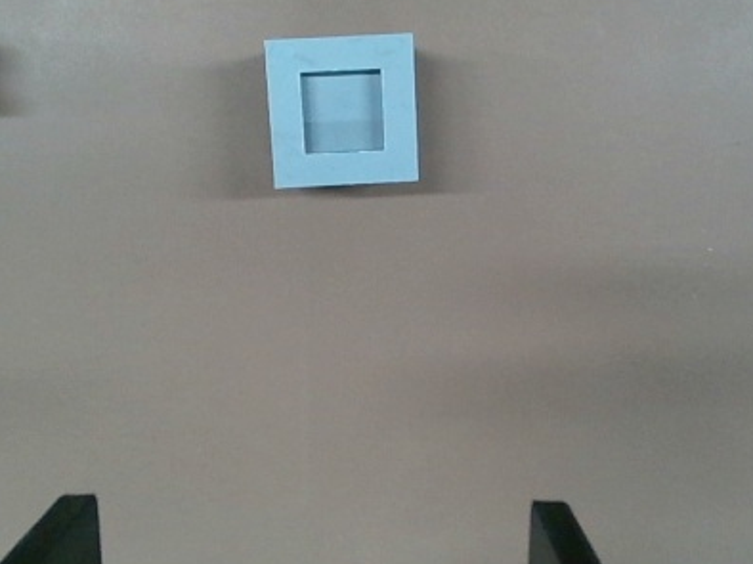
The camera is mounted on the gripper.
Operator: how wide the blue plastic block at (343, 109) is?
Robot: ~3.6 inches.
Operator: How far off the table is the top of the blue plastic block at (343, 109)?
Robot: ~3.2 inches.
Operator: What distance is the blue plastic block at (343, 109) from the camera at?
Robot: ~18.2 inches.
